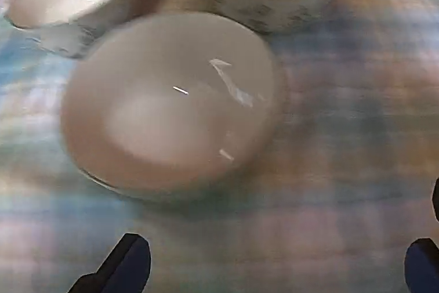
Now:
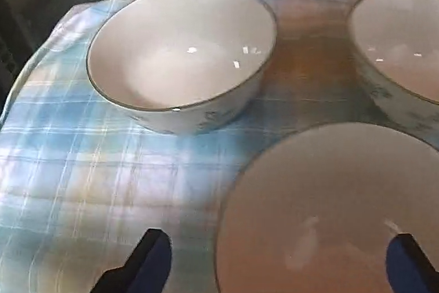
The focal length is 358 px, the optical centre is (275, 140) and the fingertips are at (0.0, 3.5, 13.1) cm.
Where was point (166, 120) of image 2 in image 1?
[56, 37]
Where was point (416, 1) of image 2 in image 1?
out of view
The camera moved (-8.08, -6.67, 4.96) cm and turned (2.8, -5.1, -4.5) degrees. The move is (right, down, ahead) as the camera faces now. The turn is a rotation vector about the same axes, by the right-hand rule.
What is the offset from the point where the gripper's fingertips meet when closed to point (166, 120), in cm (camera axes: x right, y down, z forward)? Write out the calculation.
Match in image 1: (56, 37)
Lens distortion: too large to triangulate
Estimated depth: about 18.8 cm
Right of the camera: about -5.9 cm
Down from the camera: about -1.1 cm
Offset = (right, down, depth) - fingertips = (-5.9, -1.1, 18.8) - (0.0, 3.5, 13.1) = (-5.9, -4.6, 5.7) cm
Is that point where the fingertips would close? no
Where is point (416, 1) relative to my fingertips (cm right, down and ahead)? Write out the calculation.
Match in image 1: out of view, so can't triangulate
Estimated depth: about 25.0 cm
Right of the camera: about 11.1 cm
Down from the camera: about -10.9 cm
Offset = (right, down, depth) - fingertips = (11.1, -10.9, 25.0) - (0.0, 3.5, 13.1) = (11.1, -14.4, 11.9) cm
Is that point where the fingertips would close? no
